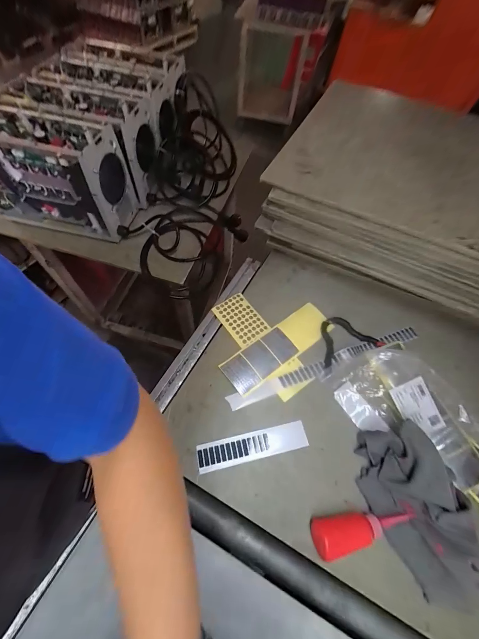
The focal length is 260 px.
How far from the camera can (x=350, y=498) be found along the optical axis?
44.8 centimetres

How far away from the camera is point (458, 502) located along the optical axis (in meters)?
0.417

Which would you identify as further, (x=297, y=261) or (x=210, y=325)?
(x=297, y=261)

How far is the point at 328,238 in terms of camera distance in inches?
23.36

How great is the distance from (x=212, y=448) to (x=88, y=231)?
25.66 inches

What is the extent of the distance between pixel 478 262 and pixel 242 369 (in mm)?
518

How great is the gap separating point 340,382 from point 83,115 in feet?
2.716

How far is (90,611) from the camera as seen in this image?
0.368m

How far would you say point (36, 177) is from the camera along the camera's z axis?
0.627 metres

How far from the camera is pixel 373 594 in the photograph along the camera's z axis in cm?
39.1

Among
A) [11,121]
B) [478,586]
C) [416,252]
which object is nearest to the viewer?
[478,586]

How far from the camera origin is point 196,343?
58.7 cm

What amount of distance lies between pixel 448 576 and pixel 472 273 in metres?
0.516

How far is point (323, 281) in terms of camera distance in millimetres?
701

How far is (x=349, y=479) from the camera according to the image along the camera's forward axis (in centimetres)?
46.5

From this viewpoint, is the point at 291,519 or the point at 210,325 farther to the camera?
the point at 210,325

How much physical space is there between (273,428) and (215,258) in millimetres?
461

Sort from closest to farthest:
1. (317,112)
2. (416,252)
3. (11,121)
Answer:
(416,252) → (11,121) → (317,112)

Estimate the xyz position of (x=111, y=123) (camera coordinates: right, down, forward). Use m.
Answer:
(-0.291, -0.446, 0.604)

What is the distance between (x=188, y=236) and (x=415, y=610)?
0.862 metres

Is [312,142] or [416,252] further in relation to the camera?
[312,142]

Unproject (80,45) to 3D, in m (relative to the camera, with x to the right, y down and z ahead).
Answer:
(-0.470, -0.808, 0.782)

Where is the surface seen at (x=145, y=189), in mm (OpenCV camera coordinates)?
(-274, -380, 776)
